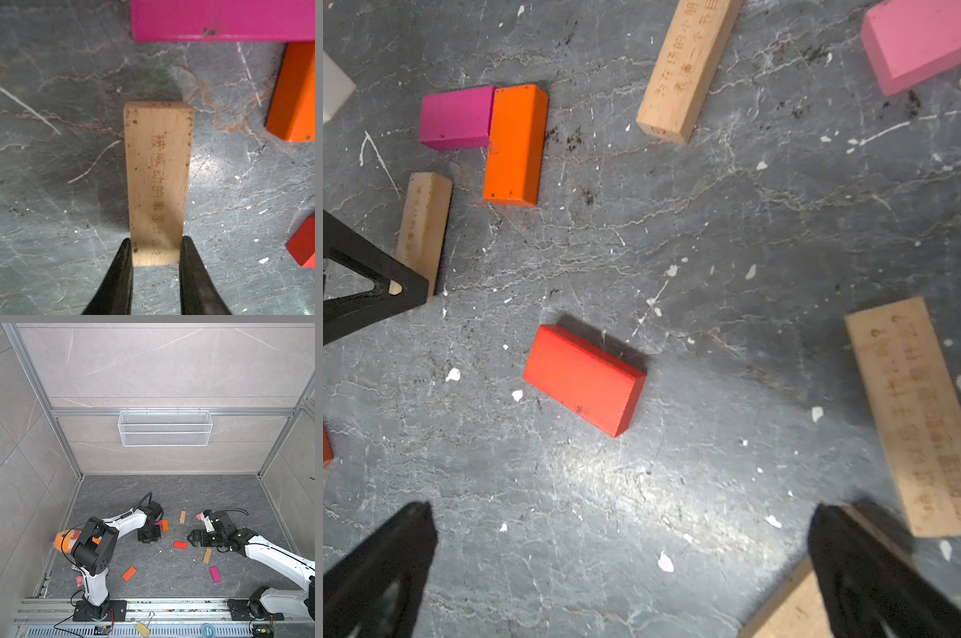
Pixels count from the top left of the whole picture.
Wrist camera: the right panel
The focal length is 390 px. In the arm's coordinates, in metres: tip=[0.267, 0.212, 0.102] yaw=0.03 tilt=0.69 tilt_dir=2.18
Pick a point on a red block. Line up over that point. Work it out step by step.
Red block: at (583, 379)
Spot straight below the gripper: (713, 438)
Offset right in the picture ≈ -0.060 m
Offset up in the picture ≈ 0.024 m
Picture right, in the arm's axes = (cos(yaw), sin(yaw)) = (cos(0.03), sin(0.03)) = (1.000, 0.030)
Picture up, in the arm's axes = (-sin(yaw), cos(yaw)) = (-0.030, 1.000)
Move = offset right * picture right + offset up * picture up = -0.060 * (1.000, 0.030) + 0.024 * (-0.030, 1.000) = (-0.061, 0.022) m
New position = tip + move = (0.267, 0.212) + (-0.061, 0.022) = (0.206, 0.234) m
Length of the move = sqrt((-0.061)^2 + 0.022^2) = 0.065 m
Lined up before the move (within 0.02 m)? 0.065 >= 0.02, so no
